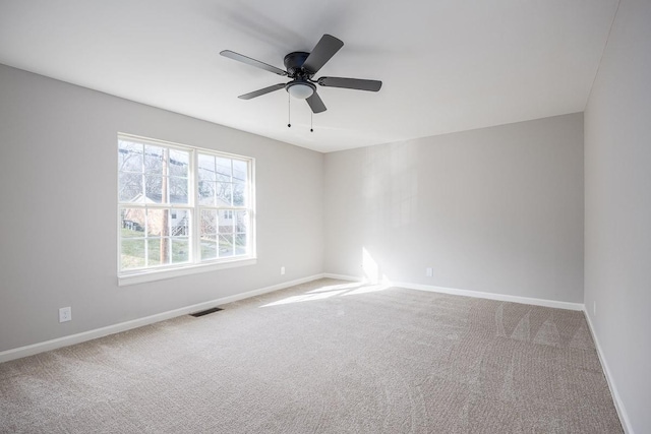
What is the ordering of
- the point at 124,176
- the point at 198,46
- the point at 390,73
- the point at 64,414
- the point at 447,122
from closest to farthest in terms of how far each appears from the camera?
1. the point at 64,414
2. the point at 198,46
3. the point at 390,73
4. the point at 124,176
5. the point at 447,122

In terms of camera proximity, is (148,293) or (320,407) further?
(148,293)

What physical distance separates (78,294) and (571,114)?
19.4ft

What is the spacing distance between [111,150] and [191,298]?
1.95 m

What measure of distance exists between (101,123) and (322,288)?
3772mm

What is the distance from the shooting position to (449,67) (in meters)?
2.85

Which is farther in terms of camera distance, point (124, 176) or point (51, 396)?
point (124, 176)

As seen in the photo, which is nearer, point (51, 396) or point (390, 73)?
point (51, 396)

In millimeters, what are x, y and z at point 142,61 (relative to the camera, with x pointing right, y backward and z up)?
(-1521, -2750, 1296)

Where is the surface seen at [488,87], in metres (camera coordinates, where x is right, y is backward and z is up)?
(1.64, -3.31, 1.29)

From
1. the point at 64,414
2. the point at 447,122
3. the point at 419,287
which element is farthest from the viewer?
the point at 419,287

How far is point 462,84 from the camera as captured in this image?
322 cm

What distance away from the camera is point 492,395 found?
221cm

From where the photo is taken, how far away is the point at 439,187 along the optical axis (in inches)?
203

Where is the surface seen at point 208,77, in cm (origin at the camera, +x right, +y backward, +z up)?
(-109, -305, 129)

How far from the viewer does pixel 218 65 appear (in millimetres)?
2818

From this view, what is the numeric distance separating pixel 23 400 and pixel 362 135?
4.65m

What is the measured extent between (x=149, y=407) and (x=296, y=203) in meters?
4.03

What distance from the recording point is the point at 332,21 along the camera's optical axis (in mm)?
2182

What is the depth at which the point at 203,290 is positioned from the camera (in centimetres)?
433

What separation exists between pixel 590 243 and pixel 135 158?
200 inches

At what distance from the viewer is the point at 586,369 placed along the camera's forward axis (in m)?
2.56

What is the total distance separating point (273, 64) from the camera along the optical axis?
2.84m
